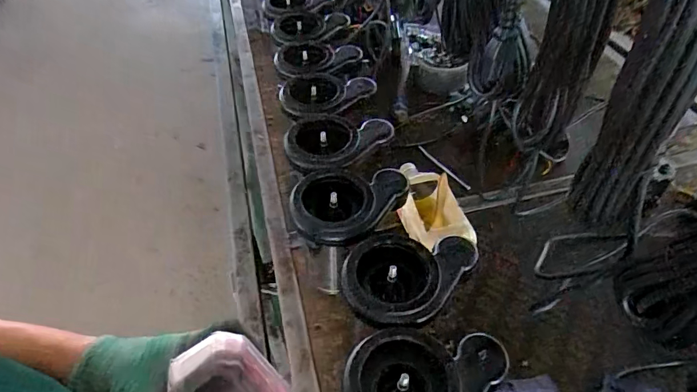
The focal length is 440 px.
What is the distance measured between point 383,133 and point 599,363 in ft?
1.511

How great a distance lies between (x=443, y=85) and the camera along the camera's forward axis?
3.302 ft

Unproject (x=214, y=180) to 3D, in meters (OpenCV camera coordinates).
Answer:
(-0.550, -0.066, 1.792)

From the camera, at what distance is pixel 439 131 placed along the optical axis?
3.236ft

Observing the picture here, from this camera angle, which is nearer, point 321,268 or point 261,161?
point 321,268

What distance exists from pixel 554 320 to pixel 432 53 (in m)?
0.685

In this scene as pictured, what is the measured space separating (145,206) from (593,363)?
1.881 meters

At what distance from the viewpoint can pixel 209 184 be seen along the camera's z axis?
1.801 m

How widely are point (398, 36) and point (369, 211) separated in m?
0.684

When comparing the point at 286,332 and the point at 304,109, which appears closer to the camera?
the point at 286,332

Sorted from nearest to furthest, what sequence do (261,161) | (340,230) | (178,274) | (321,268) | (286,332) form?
(340,230) < (286,332) < (321,268) < (261,161) < (178,274)

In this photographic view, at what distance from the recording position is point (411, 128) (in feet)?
3.253

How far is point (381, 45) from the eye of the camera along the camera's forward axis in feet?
3.726

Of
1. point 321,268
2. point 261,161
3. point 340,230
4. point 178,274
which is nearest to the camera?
point 340,230

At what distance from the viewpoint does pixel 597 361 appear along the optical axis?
0.625 m

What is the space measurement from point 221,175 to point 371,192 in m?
1.308

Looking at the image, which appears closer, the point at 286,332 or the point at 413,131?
the point at 286,332

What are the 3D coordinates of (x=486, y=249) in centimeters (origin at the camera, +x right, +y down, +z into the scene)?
(23.9, 9.3, 76.4)

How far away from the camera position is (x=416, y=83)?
3.449 feet

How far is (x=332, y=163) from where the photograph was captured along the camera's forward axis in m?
0.653

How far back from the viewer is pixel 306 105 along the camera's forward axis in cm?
75.8

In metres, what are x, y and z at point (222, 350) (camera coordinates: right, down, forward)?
(-0.109, 0.133, 0.375)

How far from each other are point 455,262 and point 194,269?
4.817 ft
